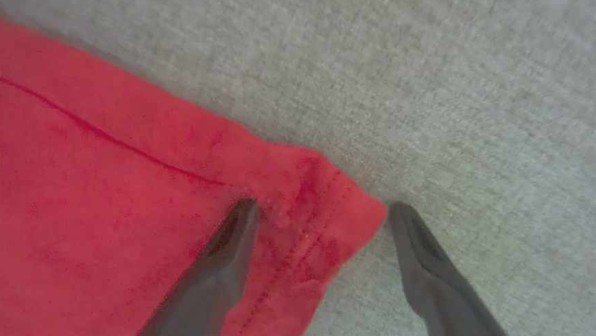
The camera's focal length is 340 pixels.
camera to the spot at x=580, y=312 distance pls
10.1 centimeters
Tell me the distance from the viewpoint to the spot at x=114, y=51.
8.4 centimeters
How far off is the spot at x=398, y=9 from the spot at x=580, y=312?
10.8 centimeters
